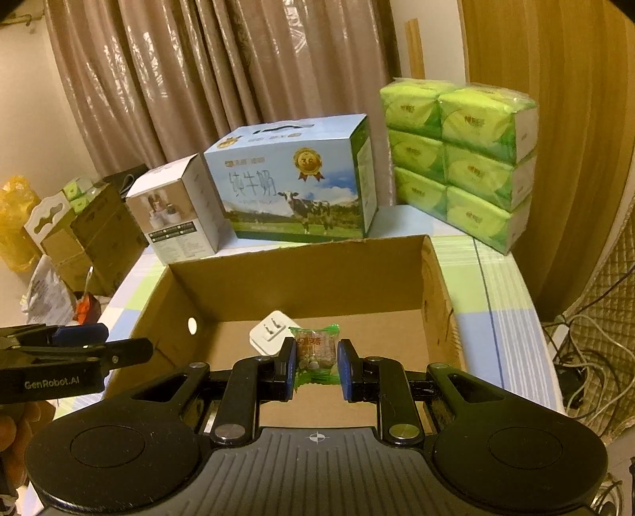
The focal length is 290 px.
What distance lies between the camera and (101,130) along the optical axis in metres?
1.315

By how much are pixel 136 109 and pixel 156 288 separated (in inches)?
54.60

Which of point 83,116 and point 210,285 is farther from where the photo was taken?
point 83,116

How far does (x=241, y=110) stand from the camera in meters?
1.199

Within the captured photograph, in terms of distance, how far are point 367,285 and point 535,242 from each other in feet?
1.737

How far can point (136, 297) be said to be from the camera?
1.768ft

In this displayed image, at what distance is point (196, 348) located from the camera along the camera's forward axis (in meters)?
0.406

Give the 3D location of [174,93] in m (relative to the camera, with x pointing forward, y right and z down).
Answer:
(1.153, -0.705, -0.901)

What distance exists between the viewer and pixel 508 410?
0.057 m

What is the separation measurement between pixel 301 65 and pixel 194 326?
1142 mm

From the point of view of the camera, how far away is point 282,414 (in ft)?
1.069

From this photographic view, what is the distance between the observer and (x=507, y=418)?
0.055 m

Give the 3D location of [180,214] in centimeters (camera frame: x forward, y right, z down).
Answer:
(51.2, -25.5, -11.5)

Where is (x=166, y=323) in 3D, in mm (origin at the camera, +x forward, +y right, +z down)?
(347, -194, 62)

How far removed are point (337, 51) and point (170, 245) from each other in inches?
42.37

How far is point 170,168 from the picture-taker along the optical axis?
0.507m

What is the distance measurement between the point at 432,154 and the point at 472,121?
0.378 feet

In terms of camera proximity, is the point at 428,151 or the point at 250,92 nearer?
the point at 428,151

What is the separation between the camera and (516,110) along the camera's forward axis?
0.270 m

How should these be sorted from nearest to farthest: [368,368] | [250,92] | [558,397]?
[368,368] → [558,397] → [250,92]

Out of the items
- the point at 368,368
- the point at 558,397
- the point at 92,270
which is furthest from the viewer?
the point at 92,270

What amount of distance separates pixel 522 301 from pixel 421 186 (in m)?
0.277

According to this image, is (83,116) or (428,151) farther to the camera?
(83,116)
